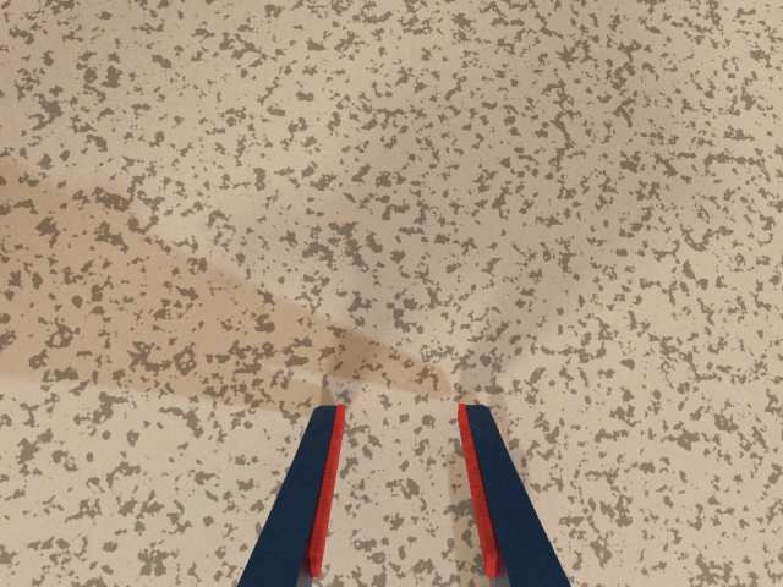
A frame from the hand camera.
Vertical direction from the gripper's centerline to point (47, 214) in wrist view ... up
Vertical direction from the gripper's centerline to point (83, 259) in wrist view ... up
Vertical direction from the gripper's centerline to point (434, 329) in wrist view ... up
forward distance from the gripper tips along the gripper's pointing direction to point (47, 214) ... 1.9 cm
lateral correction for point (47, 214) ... left
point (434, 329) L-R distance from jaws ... right: 0.8 cm
